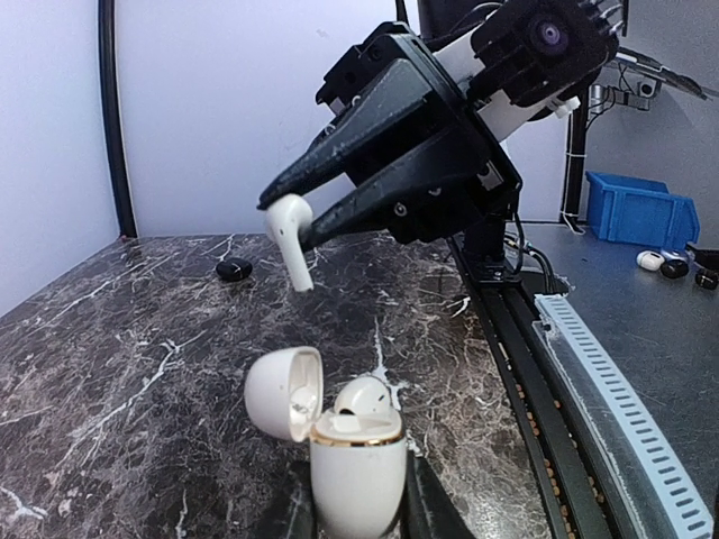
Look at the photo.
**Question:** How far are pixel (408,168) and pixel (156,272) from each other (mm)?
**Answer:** 568

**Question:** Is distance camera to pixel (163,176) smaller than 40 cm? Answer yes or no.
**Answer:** No.

